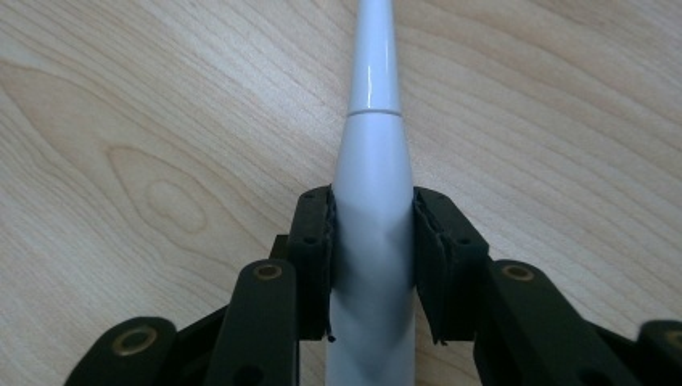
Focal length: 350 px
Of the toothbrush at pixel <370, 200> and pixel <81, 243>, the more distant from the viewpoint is pixel <81, 243>.
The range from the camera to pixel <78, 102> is 5 inches.
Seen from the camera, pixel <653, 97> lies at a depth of 4 inches.
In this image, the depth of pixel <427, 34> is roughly 5 inches.
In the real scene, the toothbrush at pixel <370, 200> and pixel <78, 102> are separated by 4 inches, point to point.
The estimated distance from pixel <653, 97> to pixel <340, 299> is 5 inches.
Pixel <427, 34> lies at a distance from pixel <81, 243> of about 6 inches.
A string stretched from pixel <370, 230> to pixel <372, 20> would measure 2 inches.
